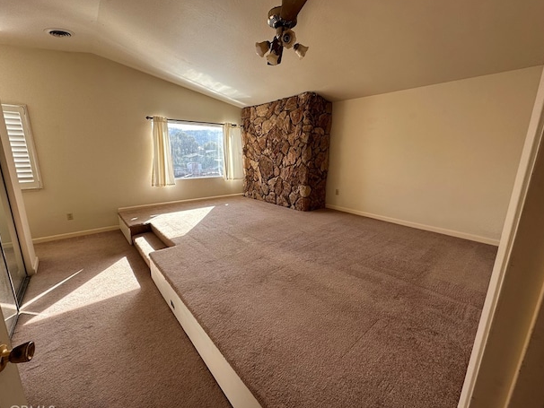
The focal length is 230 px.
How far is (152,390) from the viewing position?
131 centimetres

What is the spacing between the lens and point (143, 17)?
238cm

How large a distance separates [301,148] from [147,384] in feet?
11.9

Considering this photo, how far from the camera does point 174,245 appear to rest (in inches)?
104

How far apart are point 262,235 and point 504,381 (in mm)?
2631

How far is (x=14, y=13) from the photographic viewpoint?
2.23 metres

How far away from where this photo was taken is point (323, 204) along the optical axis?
14.9 feet

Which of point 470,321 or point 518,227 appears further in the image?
point 470,321

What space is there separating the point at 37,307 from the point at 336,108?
15.5 ft

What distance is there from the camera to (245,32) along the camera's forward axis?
2430 mm

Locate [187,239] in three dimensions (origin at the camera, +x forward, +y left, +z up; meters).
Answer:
(2.74, 1.03, -0.44)

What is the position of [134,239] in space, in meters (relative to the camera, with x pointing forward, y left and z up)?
(3.19, 1.95, -0.51)

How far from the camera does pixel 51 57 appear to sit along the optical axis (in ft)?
10.2

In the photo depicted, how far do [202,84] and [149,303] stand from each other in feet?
12.0

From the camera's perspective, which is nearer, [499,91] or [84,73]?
[499,91]

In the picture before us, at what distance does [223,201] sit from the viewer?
16.1 ft

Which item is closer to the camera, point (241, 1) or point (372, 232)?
point (241, 1)

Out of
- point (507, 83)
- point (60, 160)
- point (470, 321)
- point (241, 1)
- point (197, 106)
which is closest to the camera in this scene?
point (470, 321)

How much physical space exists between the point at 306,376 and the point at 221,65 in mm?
3629

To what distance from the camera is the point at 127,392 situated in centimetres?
130

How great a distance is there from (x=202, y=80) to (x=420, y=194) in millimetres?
3924

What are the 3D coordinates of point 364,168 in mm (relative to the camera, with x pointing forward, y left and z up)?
(3912, -1598, 618)

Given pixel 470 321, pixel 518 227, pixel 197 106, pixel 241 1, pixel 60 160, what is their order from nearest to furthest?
pixel 518 227, pixel 470 321, pixel 241 1, pixel 60 160, pixel 197 106
